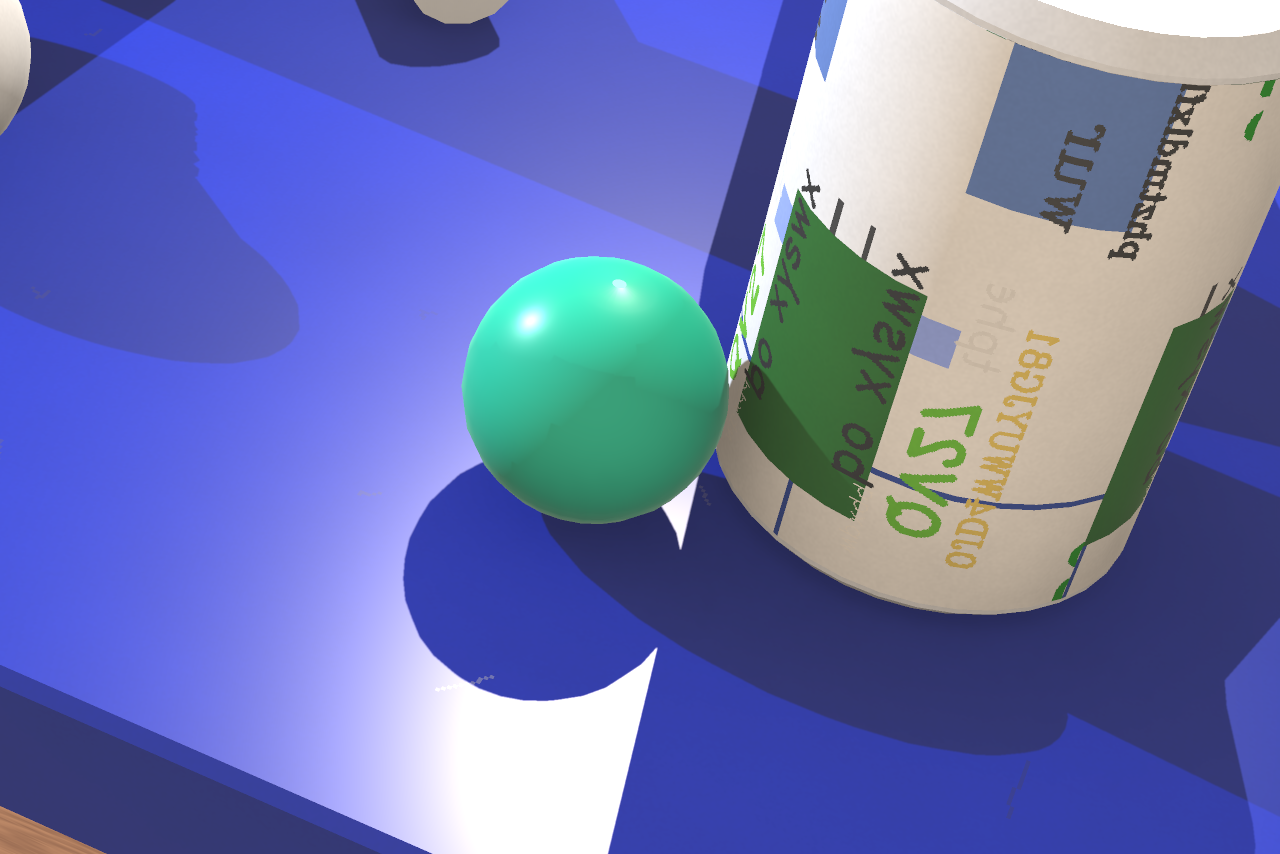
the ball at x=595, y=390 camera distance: 14 inches
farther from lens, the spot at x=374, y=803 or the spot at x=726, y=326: the spot at x=726, y=326
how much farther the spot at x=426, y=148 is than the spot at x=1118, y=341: 4 inches
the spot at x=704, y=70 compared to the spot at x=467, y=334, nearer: the spot at x=467, y=334
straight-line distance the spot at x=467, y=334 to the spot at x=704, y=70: 4 inches
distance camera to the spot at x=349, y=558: 15 inches
